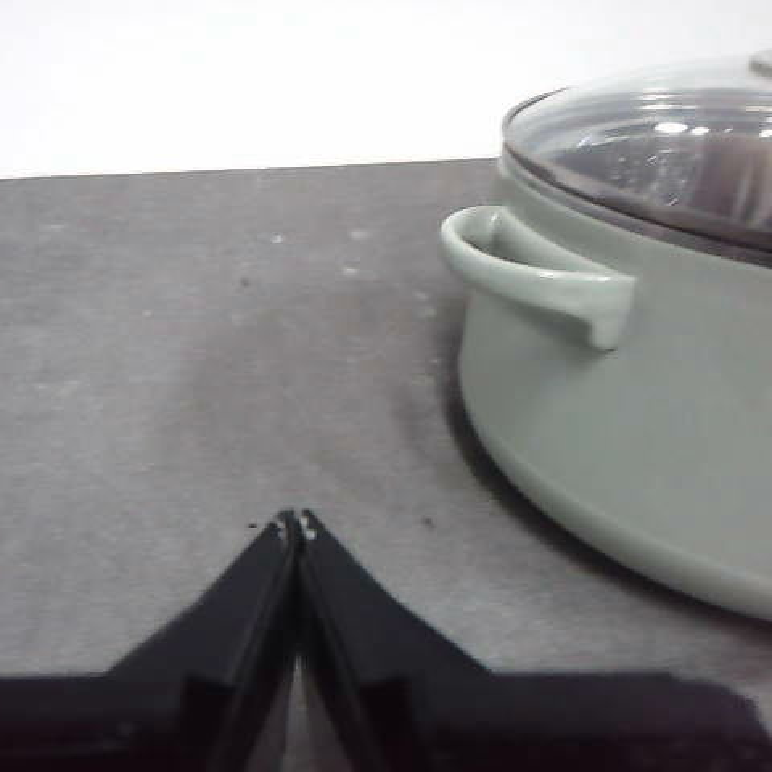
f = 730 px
Q1. How far do the fingertips need to slide left or right to match up with the steamer at 637,404? Roughly is fine.
A1. Right by 0.11 meters

Q2. Along the approach vector, what's the offset from the TCP to the steamer at 637,404? Roughly is fine.
A2. ~0.10 meters

